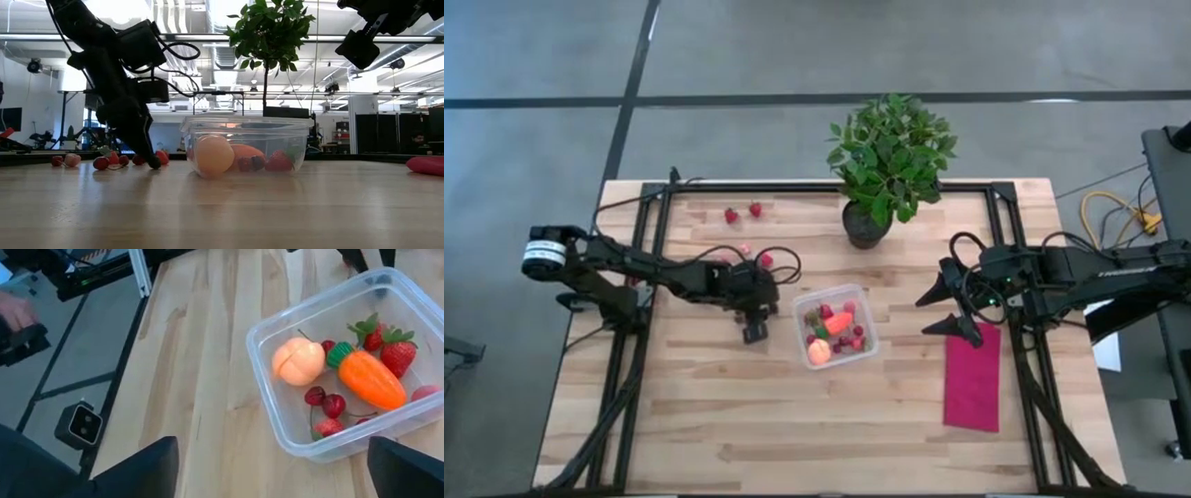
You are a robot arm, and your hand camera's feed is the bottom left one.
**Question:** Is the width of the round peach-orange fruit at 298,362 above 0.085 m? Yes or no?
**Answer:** No

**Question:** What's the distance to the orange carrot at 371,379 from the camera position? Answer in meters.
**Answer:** 0.300 m

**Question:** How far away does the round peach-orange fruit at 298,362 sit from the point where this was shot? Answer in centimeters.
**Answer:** 33.6 cm

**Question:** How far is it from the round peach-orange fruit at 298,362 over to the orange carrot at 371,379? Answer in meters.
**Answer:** 0.074 m

